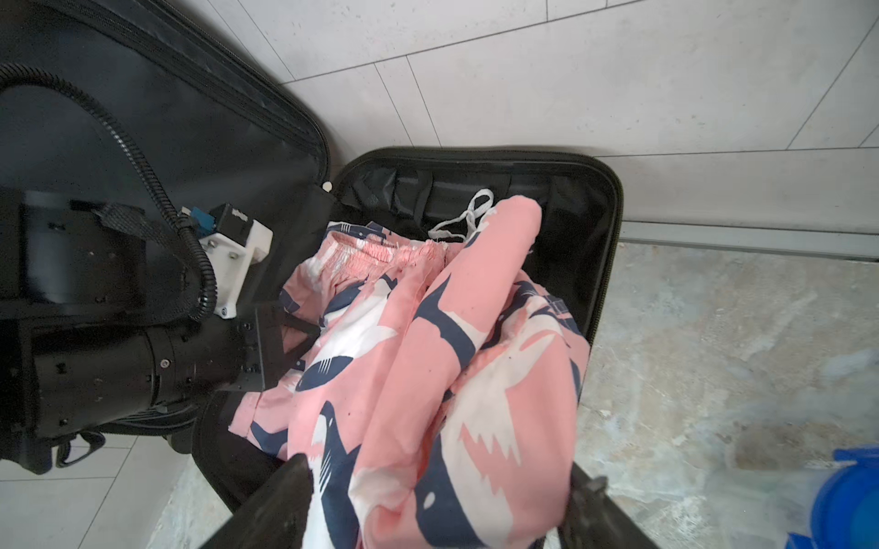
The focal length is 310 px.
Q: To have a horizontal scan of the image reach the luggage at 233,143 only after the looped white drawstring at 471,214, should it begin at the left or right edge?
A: right
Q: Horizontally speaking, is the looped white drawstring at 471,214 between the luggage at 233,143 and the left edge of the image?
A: no
